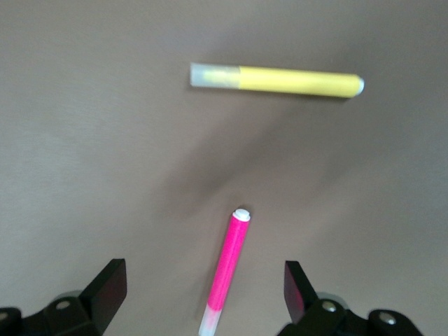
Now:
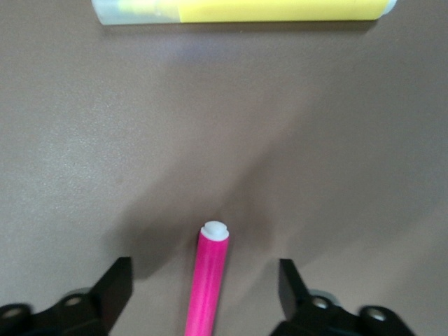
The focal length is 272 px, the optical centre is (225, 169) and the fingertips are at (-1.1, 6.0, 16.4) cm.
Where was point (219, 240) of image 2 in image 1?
[244, 221]
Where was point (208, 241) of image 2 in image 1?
[237, 221]
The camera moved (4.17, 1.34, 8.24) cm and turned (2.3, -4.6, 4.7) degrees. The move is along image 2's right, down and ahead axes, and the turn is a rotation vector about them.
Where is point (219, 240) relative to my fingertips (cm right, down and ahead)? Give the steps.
Same point in image 1: (244, 221)
Lens distortion: small
Corrected for the turn = (244, 221) rotated by (-2.3, 4.6, -4.7) degrees = (271, 230)
Parallax in x = 271 - 219 = 52 px
Pixels from centre = 271 - 225 = 46 px
Depth = (focal length × move right - pixels from centre × move ahead) / parallax = (272 × 4.17 - 46 × 8.24) / 52 = (1134.24 - 379.04) / 52 = 755.2 / 52 = 14.5 cm
Right of the camera = (x - centre x) × depth / focal length = (219 - 225) × 14.5 / 272 = -0.3 cm
Down from the camera = (y - centre y) × depth / focal length = (240 - 169) × 14.5 / 272 = 3.8 cm
From the fingertips = (right, down, depth) - fingertips = (-0.3, 3.8, 14.5) - (-1.1, 6.0, 16.4) = (0.8, -2.2, -1.9) cm
Between the fingers? no
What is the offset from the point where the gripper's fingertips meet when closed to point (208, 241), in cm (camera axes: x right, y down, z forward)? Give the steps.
Same point in image 1: (237, 221)
Lens distortion: small
Corrected for the turn = (237, 221) rotated by (-2.3, 4.6, -4.7) degrees = (264, 231)
Parallax in x = 264 - 208 = 56 px
Pixels from centre = 264 - 225 = 39 px
Depth = (focal length × move right - pixels from centre × move ahead) / parallax = (272 × 4.17 - 39 × 8.24) / 56 = (1134.24 - 321.36) / 56 = 812.88 / 56 = 14.5 cm
Right of the camera = (x - centre x) × depth / focal length = (208 - 225) × 14.5 / 272 = -0.9 cm
Down from the camera = (y - centre y) × depth / focal length = (241 - 169) × 14.5 / 272 = 3.8 cm
From the fingertips = (right, down, depth) - fingertips = (-0.9, 3.8, 14.5) - (-1.1, 6.0, 16.4) = (0.2, -2.2, -1.9) cm
Between the fingers? no
